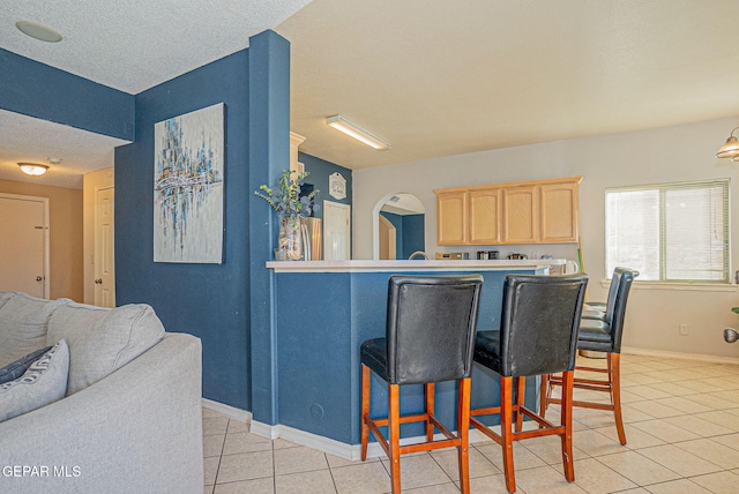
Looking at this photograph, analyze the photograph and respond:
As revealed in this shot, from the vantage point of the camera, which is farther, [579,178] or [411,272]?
[579,178]

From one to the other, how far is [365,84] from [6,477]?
3338 millimetres

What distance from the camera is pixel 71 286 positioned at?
18.9 feet

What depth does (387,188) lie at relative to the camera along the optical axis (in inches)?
256

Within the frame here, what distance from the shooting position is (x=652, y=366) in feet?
13.5

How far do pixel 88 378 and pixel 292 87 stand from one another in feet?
9.50

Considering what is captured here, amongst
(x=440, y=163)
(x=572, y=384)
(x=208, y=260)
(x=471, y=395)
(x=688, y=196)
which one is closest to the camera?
(x=572, y=384)

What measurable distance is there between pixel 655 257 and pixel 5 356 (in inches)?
240

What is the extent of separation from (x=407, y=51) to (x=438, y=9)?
1.65 ft

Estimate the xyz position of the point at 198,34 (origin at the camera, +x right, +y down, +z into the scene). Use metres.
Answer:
(-1.15, -1.43, 2.54)

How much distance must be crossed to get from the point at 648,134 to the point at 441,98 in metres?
2.88

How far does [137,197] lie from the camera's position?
347cm

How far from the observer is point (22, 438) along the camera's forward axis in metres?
0.96

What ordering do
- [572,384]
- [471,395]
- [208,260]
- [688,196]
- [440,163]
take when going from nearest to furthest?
[572,384] < [471,395] < [208,260] < [688,196] < [440,163]

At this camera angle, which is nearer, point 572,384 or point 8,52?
point 572,384

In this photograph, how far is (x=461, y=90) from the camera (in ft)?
11.6

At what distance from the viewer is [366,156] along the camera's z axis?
590 cm

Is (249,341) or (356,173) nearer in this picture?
(249,341)

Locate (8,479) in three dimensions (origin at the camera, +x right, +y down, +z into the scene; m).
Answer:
(-0.87, 0.56, 0.91)

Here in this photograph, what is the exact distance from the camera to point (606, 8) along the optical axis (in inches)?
93.9

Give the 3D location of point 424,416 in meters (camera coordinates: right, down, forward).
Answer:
(0.32, 1.00, 2.23)

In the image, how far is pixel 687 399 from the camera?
122 inches

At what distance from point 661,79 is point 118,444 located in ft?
14.7
